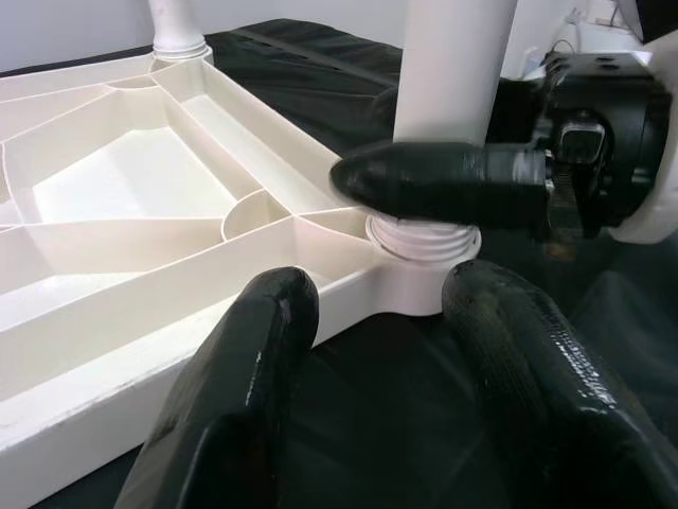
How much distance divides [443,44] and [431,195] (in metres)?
0.042

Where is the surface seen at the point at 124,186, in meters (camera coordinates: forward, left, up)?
(0.261, 0.132, 0.042)

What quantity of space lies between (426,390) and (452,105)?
0.100 metres

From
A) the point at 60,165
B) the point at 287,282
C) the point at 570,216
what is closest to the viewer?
the point at 287,282

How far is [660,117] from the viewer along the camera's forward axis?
0.364 ft

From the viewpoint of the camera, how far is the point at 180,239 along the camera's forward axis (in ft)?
0.631

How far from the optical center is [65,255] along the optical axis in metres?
0.193

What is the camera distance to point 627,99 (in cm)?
11.0

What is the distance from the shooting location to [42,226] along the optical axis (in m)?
0.182

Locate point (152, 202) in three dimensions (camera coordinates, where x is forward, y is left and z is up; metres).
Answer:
(0.246, 0.109, 0.031)

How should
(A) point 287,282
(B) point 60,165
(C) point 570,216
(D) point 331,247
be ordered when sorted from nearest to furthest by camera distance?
1. (A) point 287,282
2. (C) point 570,216
3. (D) point 331,247
4. (B) point 60,165

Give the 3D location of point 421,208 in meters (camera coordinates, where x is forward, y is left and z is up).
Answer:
(0.123, -0.022, 0.014)

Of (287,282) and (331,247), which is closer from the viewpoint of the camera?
(287,282)

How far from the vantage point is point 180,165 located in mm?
276

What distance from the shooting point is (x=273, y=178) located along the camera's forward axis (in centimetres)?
26.5

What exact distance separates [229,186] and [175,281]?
0.101 m

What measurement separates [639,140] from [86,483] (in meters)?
0.199

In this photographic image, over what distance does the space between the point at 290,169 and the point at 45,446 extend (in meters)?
0.195

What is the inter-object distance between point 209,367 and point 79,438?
0.090 m

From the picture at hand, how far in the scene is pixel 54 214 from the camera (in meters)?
0.239

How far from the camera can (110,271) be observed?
199 millimetres

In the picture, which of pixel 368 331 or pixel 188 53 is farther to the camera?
pixel 188 53

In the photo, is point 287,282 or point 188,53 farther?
point 188,53
